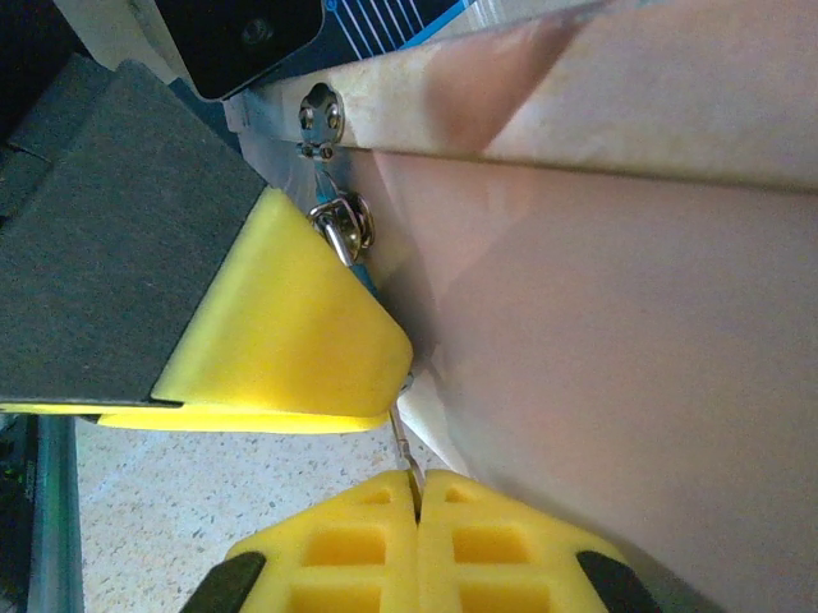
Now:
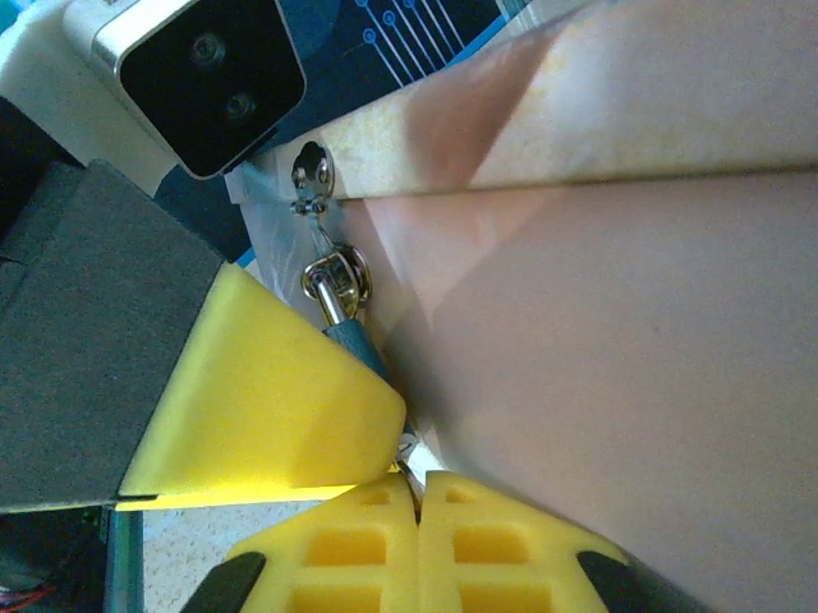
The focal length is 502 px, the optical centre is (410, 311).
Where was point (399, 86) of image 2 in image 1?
[357, 59]
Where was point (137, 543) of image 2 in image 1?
[75, 513]
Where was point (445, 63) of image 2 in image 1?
[404, 40]
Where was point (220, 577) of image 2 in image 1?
on the gripper
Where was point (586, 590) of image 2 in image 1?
on the gripper
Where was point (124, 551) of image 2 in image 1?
[59, 523]
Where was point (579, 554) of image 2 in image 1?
on the gripper
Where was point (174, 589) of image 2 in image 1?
[123, 556]
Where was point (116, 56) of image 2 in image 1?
out of view
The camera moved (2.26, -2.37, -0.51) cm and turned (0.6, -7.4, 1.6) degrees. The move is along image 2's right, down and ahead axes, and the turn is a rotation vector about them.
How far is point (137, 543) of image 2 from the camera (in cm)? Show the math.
Match in image 1: (75, 513)
Lens distortion: small
With the camera's turn undone = (75, 513) rotated by (-0.6, 7.4, -1.6) degrees = (166, 512)
Parallax in y = 512 − 543 = -31 px
Pixels from centre = 512 − 311 = 201 px
Depth = (focal length × move down − pixels from centre × move ahead) ÷ parallax = (502 × (-2.37) − 201 × (-0.51)) ÷ (-31) = (-1189.74 − (-102.51)) ÷ (-31) = -1087.23 ÷ (-31) = 35.1 cm
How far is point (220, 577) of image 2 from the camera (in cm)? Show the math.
Match in image 1: it moves with the camera, so can't triangulate
Estimated depth ≈ 5.9 cm
